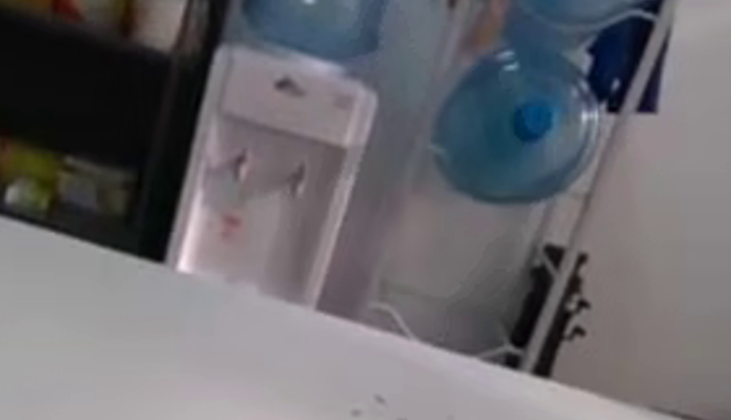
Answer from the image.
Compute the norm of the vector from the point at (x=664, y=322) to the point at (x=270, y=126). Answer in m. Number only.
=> 1.08
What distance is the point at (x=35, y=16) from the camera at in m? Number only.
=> 1.60
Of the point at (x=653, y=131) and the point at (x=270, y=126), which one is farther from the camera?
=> point at (x=653, y=131)
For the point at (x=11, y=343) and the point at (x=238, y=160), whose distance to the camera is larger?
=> point at (x=238, y=160)
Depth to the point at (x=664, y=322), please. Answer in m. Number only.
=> 2.04
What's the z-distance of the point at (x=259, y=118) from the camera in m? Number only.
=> 1.52
